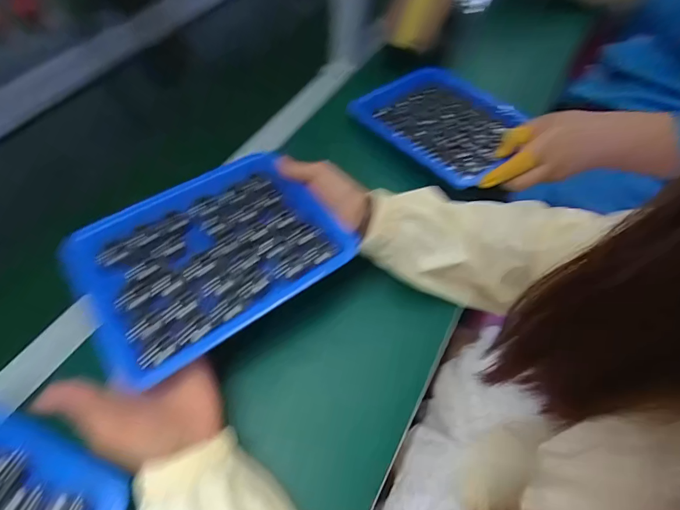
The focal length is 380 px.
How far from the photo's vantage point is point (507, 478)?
1.373ft

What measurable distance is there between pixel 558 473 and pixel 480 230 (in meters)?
0.208

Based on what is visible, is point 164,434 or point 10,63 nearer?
point 164,434

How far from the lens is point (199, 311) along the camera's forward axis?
1.052 ft

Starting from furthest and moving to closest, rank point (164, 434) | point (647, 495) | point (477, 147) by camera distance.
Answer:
point (477, 147) > point (164, 434) > point (647, 495)

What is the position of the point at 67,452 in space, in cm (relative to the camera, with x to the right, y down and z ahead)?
(-19.0, 13.7, 26.2)

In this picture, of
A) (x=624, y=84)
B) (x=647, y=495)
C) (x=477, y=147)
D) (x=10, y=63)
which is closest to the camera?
(x=647, y=495)

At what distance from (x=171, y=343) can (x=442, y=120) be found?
1.466 ft

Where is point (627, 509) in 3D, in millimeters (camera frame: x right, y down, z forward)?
(157, 139, 205)

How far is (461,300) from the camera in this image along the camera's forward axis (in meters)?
0.395

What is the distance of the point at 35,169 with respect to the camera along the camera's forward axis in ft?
3.622

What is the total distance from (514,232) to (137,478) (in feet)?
1.223

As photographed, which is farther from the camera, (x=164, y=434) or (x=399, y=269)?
(x=399, y=269)

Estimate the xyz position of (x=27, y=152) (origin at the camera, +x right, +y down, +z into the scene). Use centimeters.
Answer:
(-88.9, -29.2, 107.1)

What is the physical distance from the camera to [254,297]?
32.5 cm

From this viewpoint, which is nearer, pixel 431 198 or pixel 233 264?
pixel 233 264

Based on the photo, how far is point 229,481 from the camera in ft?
0.867

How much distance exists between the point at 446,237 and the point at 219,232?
22.0 centimetres

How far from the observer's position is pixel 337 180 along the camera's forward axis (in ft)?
1.185

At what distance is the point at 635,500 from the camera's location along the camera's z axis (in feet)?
0.670

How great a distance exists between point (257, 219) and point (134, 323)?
0.142 metres

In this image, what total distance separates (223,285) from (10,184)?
1.095 meters

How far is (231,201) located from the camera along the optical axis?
38.9 cm
